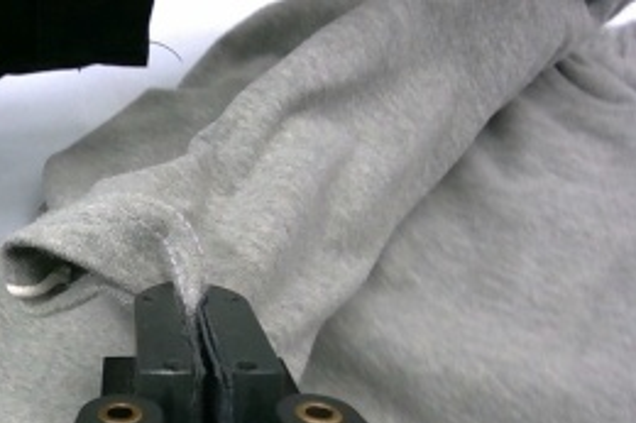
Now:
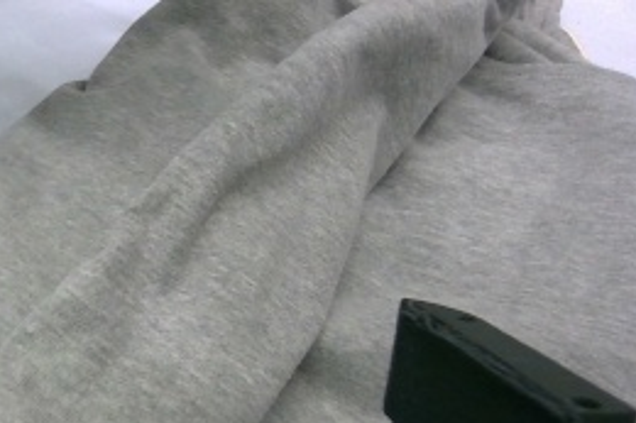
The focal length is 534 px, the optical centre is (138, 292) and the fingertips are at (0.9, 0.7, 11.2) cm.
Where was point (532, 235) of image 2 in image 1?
[608, 280]
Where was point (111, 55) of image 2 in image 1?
[198, 66]
